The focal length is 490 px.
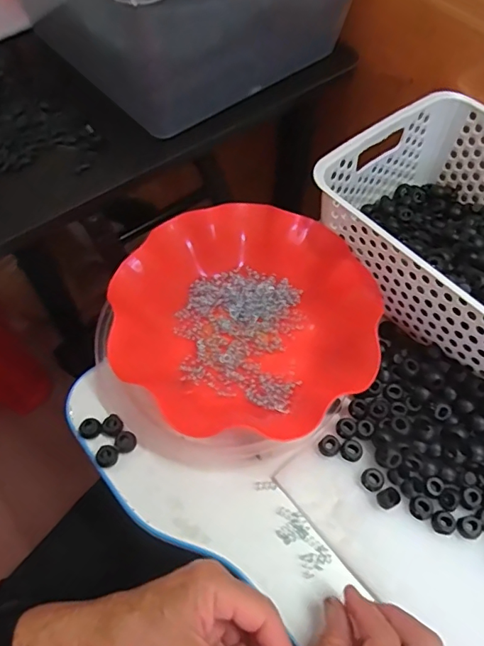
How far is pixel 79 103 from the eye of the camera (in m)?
0.479

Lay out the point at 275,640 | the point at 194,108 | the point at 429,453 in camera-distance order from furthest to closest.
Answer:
1. the point at 194,108
2. the point at 429,453
3. the point at 275,640

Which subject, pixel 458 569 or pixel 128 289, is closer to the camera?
pixel 458 569

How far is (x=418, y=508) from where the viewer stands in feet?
1.261

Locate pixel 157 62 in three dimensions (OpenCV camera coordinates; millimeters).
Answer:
(-67, -209, 394)

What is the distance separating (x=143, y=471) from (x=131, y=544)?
0.178 meters

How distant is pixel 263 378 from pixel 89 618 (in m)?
0.229

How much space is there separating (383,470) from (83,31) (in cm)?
45.5

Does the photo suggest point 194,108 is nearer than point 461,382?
No

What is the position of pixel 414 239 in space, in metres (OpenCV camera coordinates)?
(0.167, -0.081, 0.479)

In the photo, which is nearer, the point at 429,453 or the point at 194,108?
the point at 429,453

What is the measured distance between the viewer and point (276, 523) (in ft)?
1.286

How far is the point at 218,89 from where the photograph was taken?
1.525 feet

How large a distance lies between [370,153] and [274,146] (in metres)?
0.196

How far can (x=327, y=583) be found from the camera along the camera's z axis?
1.220 feet

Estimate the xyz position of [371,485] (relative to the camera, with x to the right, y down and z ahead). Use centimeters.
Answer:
(10.4, 13.0, 39.5)

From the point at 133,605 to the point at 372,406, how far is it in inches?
9.44

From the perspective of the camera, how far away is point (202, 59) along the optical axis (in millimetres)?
422

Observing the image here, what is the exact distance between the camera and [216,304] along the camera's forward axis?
485 mm

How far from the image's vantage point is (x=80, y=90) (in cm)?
48.2

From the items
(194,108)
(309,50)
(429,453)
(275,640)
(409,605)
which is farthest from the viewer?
(309,50)

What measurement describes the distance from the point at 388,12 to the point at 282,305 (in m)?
0.345

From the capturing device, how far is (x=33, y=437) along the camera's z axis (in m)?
1.187
